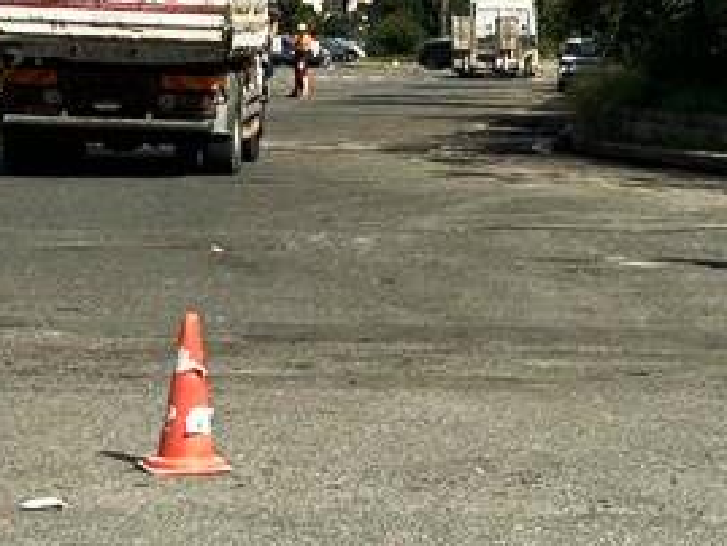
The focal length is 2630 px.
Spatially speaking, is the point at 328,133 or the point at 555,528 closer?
the point at 555,528

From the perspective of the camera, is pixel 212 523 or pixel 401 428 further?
pixel 401 428

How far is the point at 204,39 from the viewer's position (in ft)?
87.6

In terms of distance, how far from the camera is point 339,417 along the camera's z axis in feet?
36.4

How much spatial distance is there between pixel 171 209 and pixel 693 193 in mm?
6481

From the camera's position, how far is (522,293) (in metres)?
16.5

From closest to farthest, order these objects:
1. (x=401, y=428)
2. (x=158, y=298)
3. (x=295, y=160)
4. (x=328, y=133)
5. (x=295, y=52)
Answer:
(x=401, y=428) → (x=158, y=298) → (x=295, y=160) → (x=328, y=133) → (x=295, y=52)

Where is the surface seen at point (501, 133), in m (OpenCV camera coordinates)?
(2.21, -2.23, 42.12)

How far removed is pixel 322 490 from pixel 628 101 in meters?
27.1

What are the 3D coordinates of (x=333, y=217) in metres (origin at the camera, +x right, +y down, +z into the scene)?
(-0.26, -0.48, 22.55)

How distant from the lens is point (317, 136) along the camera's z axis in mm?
39297

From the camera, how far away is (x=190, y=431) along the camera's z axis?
9596 mm

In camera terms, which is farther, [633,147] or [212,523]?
[633,147]

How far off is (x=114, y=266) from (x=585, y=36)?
71.4 ft

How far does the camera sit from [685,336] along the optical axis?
14227 millimetres

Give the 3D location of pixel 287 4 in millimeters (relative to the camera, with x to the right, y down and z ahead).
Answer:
(-994, -3530, 34496)

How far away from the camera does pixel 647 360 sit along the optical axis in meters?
13.1

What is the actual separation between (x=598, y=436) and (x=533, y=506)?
65.9 inches

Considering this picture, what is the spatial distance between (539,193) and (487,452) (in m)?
16.5

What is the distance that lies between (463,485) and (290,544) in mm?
1304

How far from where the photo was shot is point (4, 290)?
52.9 ft

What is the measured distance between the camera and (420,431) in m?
10.8

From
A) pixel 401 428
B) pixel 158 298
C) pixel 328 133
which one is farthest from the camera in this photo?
pixel 328 133
